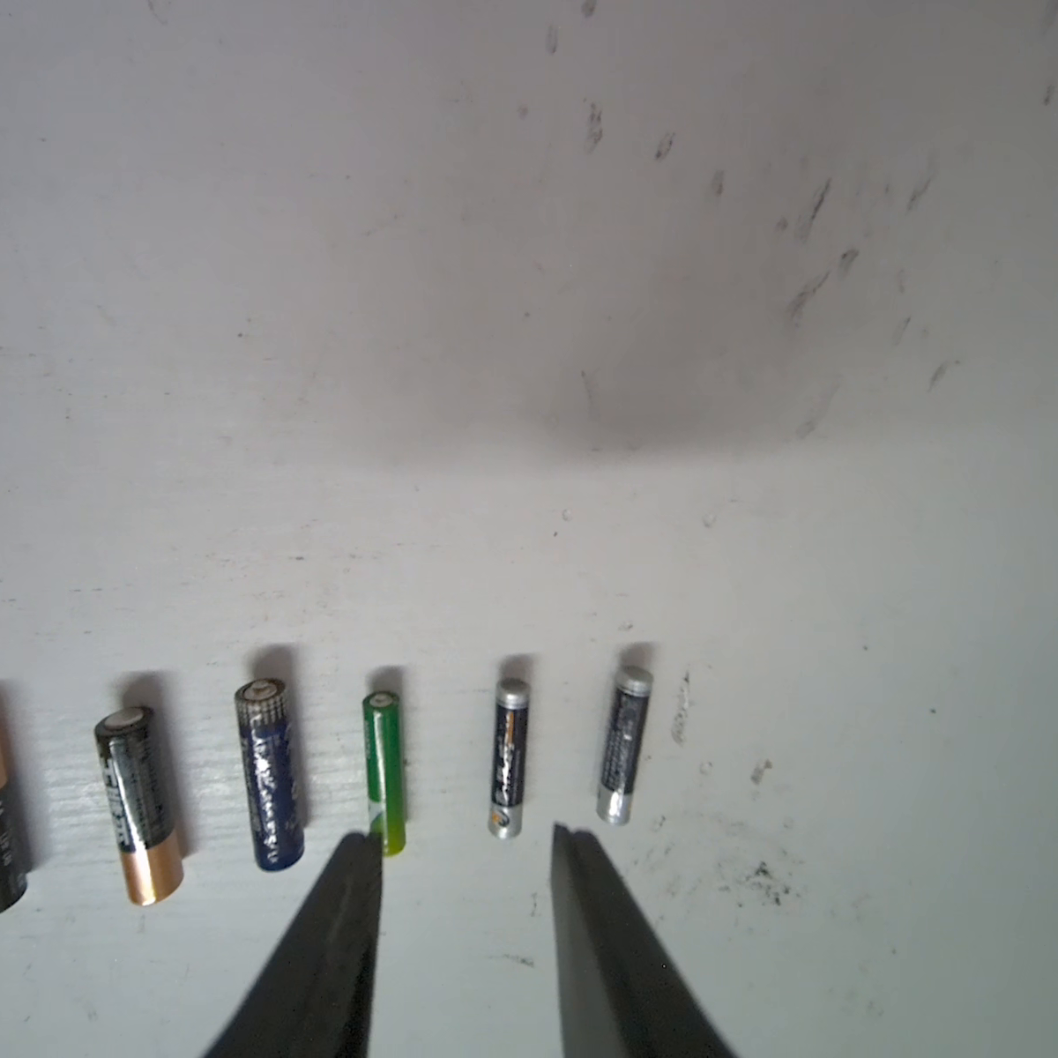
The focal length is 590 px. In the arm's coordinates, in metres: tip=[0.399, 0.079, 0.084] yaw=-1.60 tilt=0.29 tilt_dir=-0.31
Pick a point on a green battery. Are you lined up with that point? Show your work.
Green battery: at (381, 707)
Spot straight below the gripper: (441, 668)
Error right in the image ≈ -0.017 m
Error up in the image ≈ -0.006 m
Image right, in the arm's axes = (cos(yaw), sin(yaw)) = (cos(-1.60), sin(-1.60)) = (-0.029, -1.000)
Image up, in the arm's axes = (-sin(yaw), cos(yaw)) = (1.000, -0.029)
Move = error right × image right + error up × image up = -0.017 × (-0.029, -1.000) + (-0.006) × (1.000, -0.029) = (-0.006, 0.017) m
Goal = tip + move = (0.399, 0.079) + (-0.006, 0.017) = (0.393, 0.096) m
Distance to move = √((-0.006)² + 0.017²) = 0.018 m
Lined up (within 0.02 m)? 0.018 < 0.02, so yes
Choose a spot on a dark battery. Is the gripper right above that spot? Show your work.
Dark battery: at (263, 721)
Spot straight below the gripper: (441, 668)
Error right in the image ≈ -0.046 m
Error up in the image ≈ -0.006 m
Image right, in the arm's axes = (cos(yaw), sin(yaw)) = (cos(-1.60), sin(-1.60)) = (-0.029, -1.000)
Image up, in the arm's axes = (-sin(yaw), cos(yaw)) = (1.000, -0.029)
Move = error right × image right + error up × image up = -0.046 × (-0.029, -1.000) + (-0.006) × (1.000, -0.029) = (-0.005, 0.046) m
Goal = tip + move = (0.399, 0.079) + (-0.005, 0.046) = (0.394, 0.125) m
Distance to move = √((-0.005)² + 0.046²) = 0.046 m
Lined up (within 0.02 m)? 0.046 ≥ 0.02, so no
